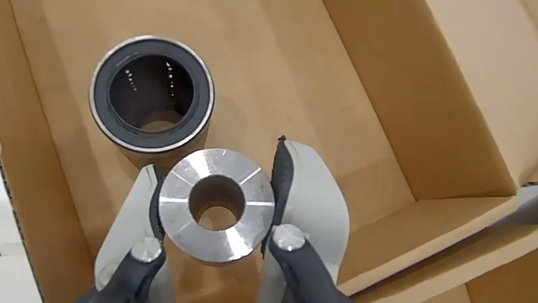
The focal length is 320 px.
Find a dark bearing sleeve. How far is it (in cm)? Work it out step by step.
Location: (98, 101)
Endpoints: (89, 90), (214, 102)
Apparent size = √((214 − 89)² + (102 − 90)²) = 126 px
Actual size ≈ 5.0 cm
Distance = focal length × actual size ÷ apparent size = 320 × 5.0 ÷ 126 = 12.7 cm
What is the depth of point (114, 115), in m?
0.127
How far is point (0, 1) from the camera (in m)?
0.187
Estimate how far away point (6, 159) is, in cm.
12.9
